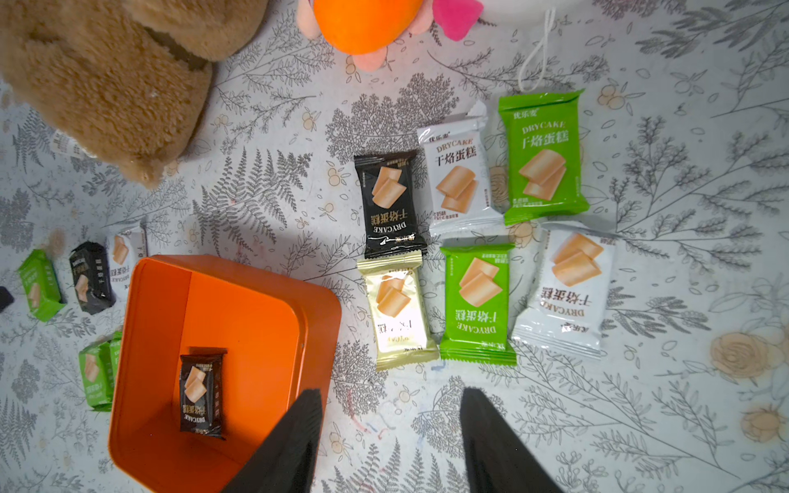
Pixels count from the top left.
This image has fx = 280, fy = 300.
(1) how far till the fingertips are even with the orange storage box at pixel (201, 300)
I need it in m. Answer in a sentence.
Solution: Along the gripper's pointing direction, the orange storage box at pixel (201, 300) lies ahead of the fingertips by 0.178 metres.
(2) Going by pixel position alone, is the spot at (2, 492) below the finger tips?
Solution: Yes.
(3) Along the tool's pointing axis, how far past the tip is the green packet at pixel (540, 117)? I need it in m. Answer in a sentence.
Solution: The forward offset of the green packet at pixel (540, 117) from the gripper's fingertips along the approach axis is 0.146 metres.
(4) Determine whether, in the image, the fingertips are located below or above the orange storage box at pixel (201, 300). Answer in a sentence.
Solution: The fingertips appear below the orange storage box at pixel (201, 300) in the image.
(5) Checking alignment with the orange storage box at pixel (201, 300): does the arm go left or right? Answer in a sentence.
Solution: With the gripper as reference, the orange storage box at pixel (201, 300) sits to the left.
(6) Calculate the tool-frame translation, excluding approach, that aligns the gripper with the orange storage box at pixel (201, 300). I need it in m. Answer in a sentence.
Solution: Aligning the claw with the orange storage box at pixel (201, 300) in gripper coordinates takes 0.206 metres left and 0.094 metres down.
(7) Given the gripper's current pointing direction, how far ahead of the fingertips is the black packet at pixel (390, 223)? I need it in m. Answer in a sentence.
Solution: Depth-wise, along the approach, the black packet at pixel (390, 223) lies in front of the fingers by 0.143 metres.
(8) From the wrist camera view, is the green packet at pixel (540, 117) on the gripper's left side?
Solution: No
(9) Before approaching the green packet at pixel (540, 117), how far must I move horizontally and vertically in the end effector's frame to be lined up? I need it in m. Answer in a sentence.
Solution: The alignment correction needed for the green packet at pixel (540, 117) in the end effector's frame is 0.102 metres right and 0.077 metres up.
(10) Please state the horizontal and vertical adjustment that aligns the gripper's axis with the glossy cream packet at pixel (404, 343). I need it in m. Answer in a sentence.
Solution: The alignment correction needed for the glossy cream packet at pixel (404, 343) in the gripper's own frame is 0.009 metres right and 0.073 metres down.
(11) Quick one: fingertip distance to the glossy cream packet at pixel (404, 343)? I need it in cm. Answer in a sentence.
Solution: Measured from the fingertips, the glossy cream packet at pixel (404, 343) is 12.5 centimetres away.
